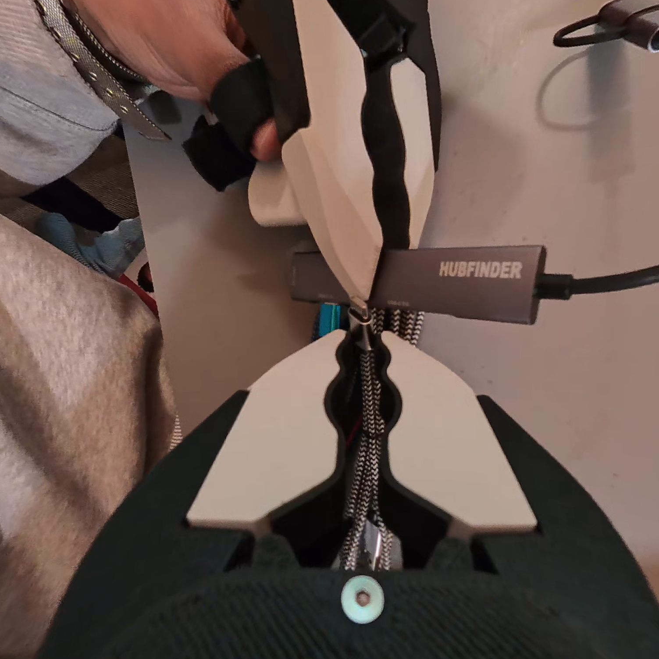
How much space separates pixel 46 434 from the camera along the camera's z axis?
0.798 feet

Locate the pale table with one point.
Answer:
[582,390]

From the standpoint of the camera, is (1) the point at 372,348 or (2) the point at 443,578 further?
(1) the point at 372,348

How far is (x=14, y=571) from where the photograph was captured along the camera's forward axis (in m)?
0.233

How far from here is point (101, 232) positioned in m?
0.473

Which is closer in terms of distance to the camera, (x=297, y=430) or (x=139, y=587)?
(x=139, y=587)

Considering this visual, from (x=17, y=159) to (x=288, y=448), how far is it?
0.951 ft

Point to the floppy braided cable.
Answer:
(365, 417)

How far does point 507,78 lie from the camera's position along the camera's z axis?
174 mm

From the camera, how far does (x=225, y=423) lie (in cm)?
8.7

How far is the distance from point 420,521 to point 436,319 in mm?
127

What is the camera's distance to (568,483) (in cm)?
6.5

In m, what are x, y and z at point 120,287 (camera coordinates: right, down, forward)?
(-0.156, -0.029, 0.289)

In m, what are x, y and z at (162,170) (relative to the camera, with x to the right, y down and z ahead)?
(-0.102, -0.097, 0.242)

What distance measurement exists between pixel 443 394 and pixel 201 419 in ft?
0.573

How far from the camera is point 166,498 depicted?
0.226 feet

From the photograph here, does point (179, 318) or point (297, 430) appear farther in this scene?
point (179, 318)

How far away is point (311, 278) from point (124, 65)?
5.64 inches

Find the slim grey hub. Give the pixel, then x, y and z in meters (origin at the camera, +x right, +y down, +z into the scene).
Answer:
(458, 283), at (0.041, -0.014, 0.107)

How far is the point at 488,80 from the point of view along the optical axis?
17.7 cm
